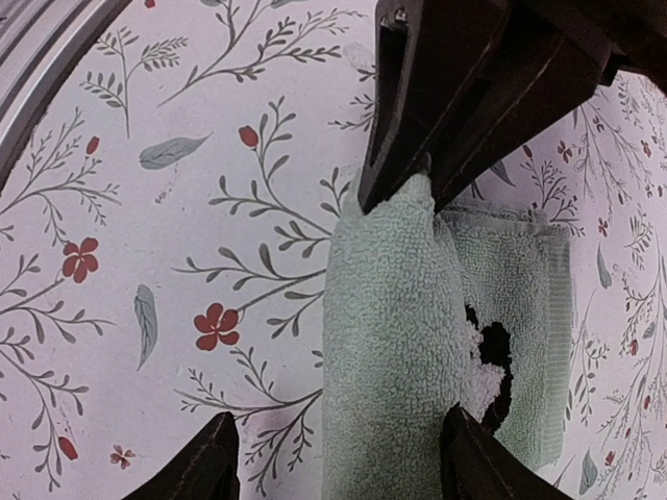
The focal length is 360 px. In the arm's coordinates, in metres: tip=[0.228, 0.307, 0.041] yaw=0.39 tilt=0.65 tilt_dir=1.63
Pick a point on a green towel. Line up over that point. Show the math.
Green towel: pixel (403, 275)
Going straight down, the gripper lands at: (336, 425)
Offset right in the picture ~ 0.017 m
Offset up in the picture ~ 0.045 m
Picture right, in the arm's axes = (cos(yaw), sin(yaw)) = (cos(0.39), sin(0.39)) = (0.925, 0.380)
Picture up, in the arm's axes = (-sin(yaw), cos(yaw)) = (-0.380, 0.925)
Move = offset right * picture right + offset up * picture up = 0.017 * (0.925, 0.380) + 0.045 * (-0.380, 0.925) = (-0.001, 0.048) m
New position = tip + move = (0.228, 0.307) + (-0.001, 0.048) = (0.227, 0.355) m
Distance to move = sqrt((-0.001)**2 + 0.048**2) = 0.048 m
Lined up already (within 0.02 m)? 0.048 >= 0.02, so no
